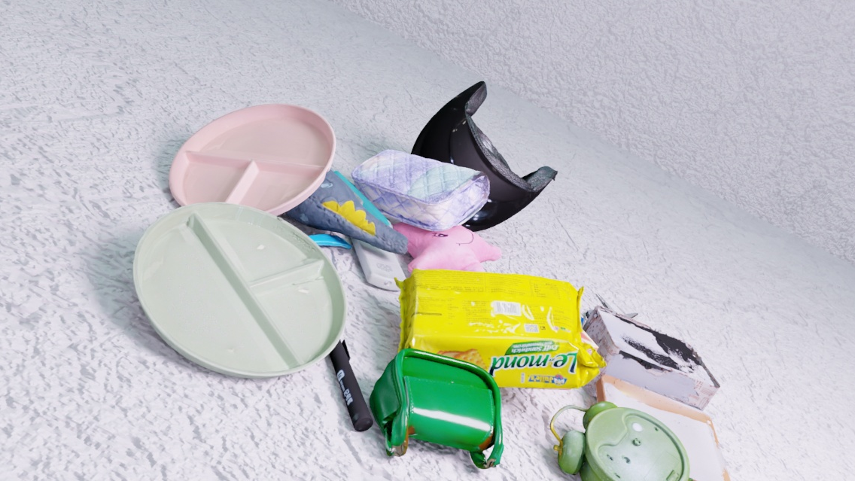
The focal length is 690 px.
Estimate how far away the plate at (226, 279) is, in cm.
73.8
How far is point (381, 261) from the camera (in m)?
0.994
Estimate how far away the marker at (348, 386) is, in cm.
73.0
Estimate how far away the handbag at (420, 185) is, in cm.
108.7
